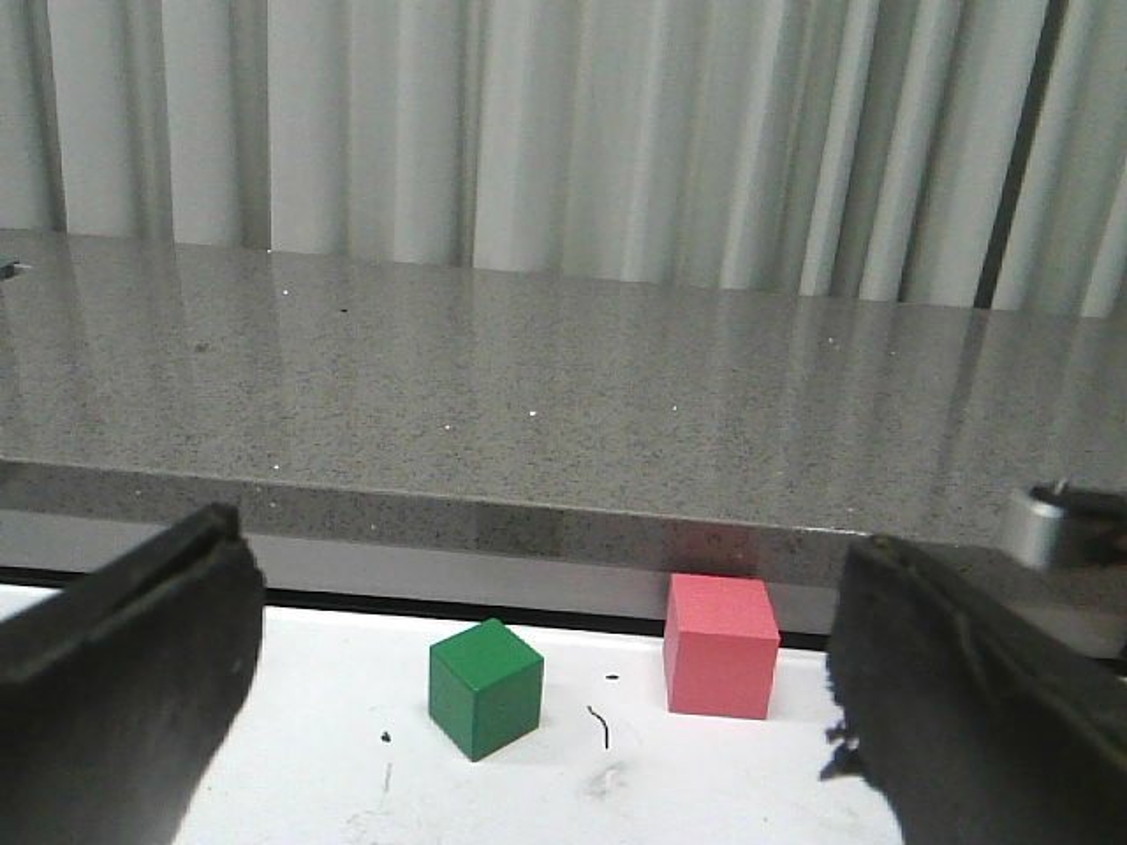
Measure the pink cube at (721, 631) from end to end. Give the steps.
True size: about 8.1 cm
Endpoints: (715, 713), (726, 578)
Apparent size = sqrt((726 - 715)^2 + (713 - 578)^2) = 135 px
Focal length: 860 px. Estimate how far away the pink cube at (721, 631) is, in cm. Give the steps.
Depth = focal length * true size / apparent size = 860 * 8.1 / 135 = 51.6 cm
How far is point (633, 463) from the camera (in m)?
0.634
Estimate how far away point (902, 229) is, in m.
1.154
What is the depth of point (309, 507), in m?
0.578
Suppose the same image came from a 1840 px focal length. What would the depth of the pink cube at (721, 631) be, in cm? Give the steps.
Depth = focal length * true size / apparent size = 1840 * 8.1 / 135 = 110.4 cm
